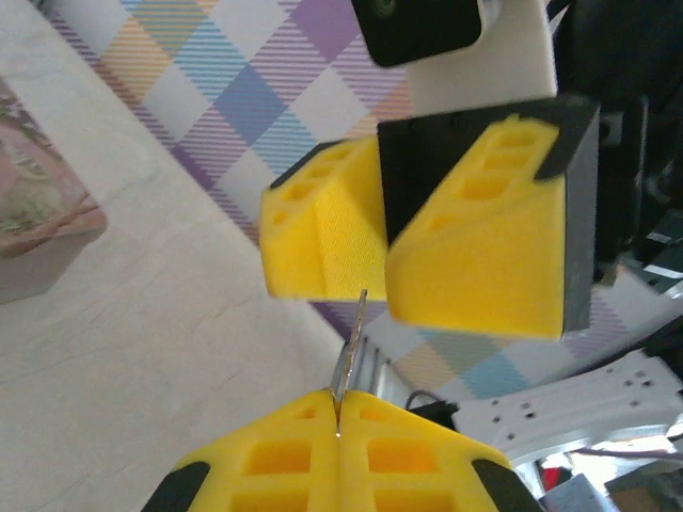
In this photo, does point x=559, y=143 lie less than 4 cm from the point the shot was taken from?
no
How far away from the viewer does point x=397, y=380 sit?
72.1 cm
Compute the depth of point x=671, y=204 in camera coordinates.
19.5 cm
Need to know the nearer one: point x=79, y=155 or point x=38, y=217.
point x=38, y=217
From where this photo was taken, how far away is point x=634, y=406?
35.2 cm
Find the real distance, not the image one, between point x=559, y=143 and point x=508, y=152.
1.1 cm
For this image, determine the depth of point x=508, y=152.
9.6 cm
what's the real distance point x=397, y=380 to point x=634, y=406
40.6 cm
